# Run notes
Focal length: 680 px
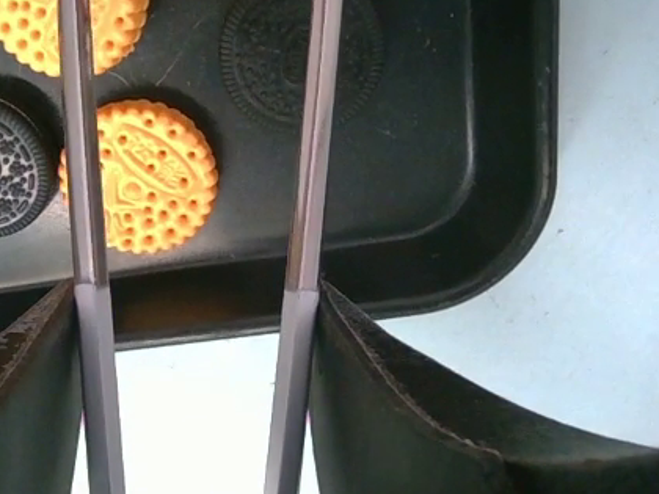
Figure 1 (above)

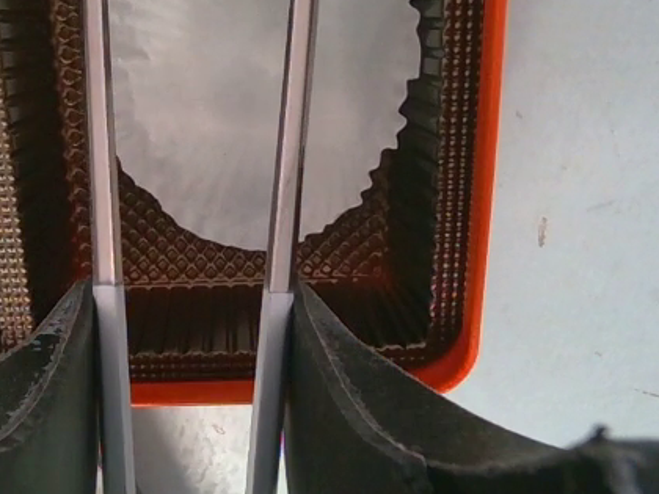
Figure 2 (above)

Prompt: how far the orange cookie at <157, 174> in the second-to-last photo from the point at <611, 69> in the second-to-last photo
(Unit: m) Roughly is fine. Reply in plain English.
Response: About 0.13 meters.

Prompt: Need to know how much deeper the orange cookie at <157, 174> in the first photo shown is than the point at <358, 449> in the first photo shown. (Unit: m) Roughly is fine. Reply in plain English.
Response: The gap is 0.11 meters.

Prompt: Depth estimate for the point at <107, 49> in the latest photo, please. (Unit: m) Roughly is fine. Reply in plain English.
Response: About 0.17 meters from the camera.

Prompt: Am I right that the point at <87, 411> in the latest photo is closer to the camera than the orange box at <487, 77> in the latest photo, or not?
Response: Yes.

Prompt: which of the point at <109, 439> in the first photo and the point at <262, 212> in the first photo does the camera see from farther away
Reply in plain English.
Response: The point at <262, 212> in the first photo is deeper.

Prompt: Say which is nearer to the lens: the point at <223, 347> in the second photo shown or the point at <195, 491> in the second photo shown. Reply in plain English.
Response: The point at <223, 347> in the second photo shown is nearer the lens.

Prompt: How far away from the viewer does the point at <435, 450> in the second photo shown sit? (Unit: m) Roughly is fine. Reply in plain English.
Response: 0.07 meters from the camera.

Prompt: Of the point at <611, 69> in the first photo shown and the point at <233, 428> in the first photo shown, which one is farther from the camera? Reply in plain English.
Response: My answer is the point at <233, 428> in the first photo shown.

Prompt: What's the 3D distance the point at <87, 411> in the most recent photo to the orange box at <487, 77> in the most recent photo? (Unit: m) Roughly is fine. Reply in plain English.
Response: Around 0.10 meters.

